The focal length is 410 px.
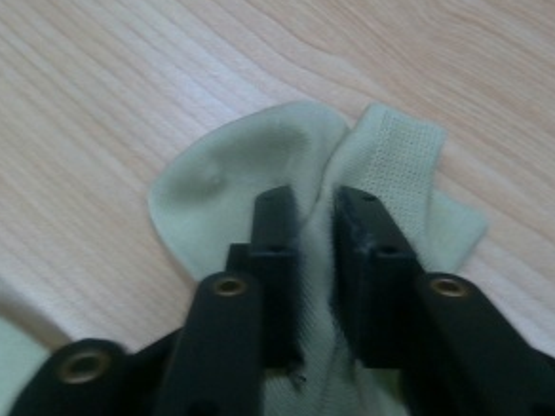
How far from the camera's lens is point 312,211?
0.092 meters

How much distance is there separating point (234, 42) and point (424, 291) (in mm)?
108

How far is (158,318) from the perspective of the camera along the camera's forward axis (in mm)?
105

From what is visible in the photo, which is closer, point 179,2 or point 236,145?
point 236,145

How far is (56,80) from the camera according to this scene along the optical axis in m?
0.128

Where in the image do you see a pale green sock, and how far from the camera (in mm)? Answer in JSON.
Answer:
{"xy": [289, 156], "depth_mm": 94}

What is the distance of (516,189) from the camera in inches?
5.08

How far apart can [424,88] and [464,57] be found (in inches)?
0.88

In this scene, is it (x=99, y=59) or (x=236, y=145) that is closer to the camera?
(x=236, y=145)

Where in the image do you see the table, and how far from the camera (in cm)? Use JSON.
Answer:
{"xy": [61, 71], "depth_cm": 12.9}

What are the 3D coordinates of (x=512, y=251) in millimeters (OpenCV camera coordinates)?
(69, 13, 121)

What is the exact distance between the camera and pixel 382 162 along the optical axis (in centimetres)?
9.5

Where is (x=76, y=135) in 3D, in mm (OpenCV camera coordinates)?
(-60, -22, 122)

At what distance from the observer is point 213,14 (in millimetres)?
144

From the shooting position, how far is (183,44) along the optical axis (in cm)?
13.8

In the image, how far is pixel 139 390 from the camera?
2.38 inches

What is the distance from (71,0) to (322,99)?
93 millimetres

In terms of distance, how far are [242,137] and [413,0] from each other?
0.105 metres

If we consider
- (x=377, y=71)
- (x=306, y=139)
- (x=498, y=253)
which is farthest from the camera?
(x=377, y=71)
